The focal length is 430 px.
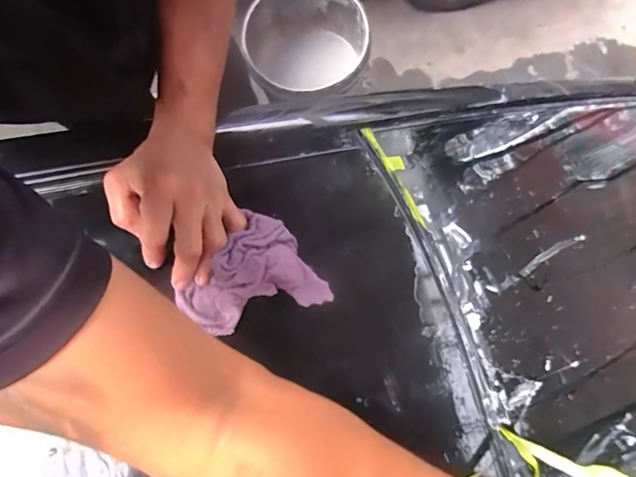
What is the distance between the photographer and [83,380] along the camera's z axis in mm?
199

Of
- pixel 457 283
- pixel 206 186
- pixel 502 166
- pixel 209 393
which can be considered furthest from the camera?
pixel 502 166

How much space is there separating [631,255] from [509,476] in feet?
1.12

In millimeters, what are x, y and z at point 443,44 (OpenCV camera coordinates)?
(574, -881, 1929)

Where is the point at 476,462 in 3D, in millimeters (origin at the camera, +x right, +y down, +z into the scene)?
(154, 217, 410)

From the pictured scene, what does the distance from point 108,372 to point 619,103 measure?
0.80m

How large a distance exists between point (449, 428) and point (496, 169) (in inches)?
12.13

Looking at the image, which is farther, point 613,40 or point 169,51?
point 613,40

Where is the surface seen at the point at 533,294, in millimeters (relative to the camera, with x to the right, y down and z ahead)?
(245, 63, 477)

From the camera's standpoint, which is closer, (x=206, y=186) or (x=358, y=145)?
(x=206, y=186)

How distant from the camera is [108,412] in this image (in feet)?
0.68

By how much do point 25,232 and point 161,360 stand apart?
3.37 inches

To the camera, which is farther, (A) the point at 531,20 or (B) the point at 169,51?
(A) the point at 531,20

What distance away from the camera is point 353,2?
104.3cm

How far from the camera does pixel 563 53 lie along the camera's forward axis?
178.9 cm

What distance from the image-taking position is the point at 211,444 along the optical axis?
0.23 meters

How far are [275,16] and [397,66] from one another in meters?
0.96

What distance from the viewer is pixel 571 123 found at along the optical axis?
23.97 inches

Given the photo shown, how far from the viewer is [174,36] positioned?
40.2cm

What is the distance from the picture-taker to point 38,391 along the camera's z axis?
19.5 centimetres

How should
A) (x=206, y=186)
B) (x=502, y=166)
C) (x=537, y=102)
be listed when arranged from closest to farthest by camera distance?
(x=206, y=186) → (x=502, y=166) → (x=537, y=102)

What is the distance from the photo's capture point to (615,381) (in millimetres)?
469

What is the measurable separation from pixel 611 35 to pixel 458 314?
210.7cm
